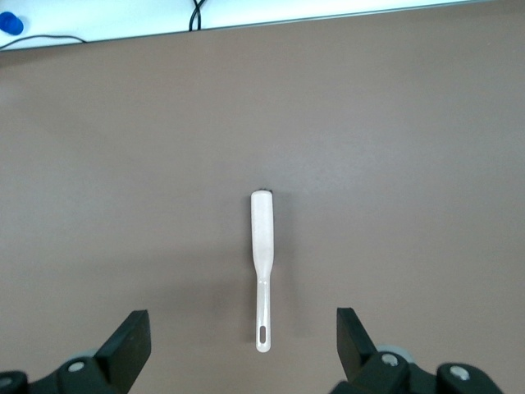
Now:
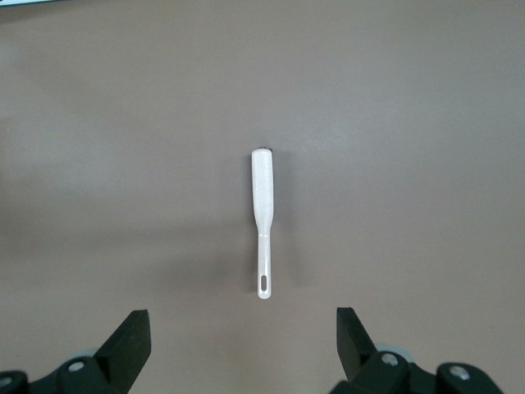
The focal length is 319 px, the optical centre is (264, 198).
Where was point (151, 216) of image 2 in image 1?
[145, 258]
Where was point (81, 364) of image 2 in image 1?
on the gripper
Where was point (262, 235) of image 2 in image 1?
[262, 281]
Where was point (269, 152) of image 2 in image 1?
[269, 194]
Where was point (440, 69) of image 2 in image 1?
[442, 111]
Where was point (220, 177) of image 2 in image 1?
[218, 219]
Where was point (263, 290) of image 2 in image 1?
[262, 343]
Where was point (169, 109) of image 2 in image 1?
[168, 149]
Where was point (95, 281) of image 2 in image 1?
[82, 328]
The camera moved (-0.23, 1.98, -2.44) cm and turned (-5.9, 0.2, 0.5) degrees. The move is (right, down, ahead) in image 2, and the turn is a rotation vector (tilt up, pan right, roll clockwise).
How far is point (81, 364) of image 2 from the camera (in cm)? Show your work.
Same point in image 1: it moves with the camera, so can't triangulate
Estimated depth: about 10.4 cm
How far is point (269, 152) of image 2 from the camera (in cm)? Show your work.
Same point in image 1: (269, 194)
Lens distortion: small
With the camera's turn undone = (269, 194) rotated by (5.9, -0.2, -0.5) degrees = (268, 161)
Parallax in y = 161 - 152 = 9 px, too small to triangulate
Estimated depth: about 61.1 cm
